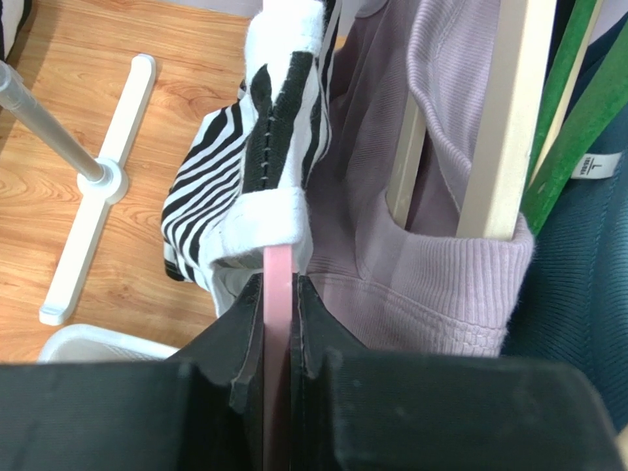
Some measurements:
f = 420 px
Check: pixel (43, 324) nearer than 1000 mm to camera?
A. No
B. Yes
B. Yes
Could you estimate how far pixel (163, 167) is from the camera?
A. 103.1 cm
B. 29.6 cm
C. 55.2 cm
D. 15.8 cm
C. 55.2 cm
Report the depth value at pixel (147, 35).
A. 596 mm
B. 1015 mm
A. 596 mm
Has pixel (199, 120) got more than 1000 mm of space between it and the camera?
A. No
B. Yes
A. No
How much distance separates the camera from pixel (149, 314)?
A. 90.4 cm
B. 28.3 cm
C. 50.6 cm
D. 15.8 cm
C. 50.6 cm
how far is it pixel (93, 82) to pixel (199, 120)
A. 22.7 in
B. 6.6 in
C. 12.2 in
B. 6.6 in
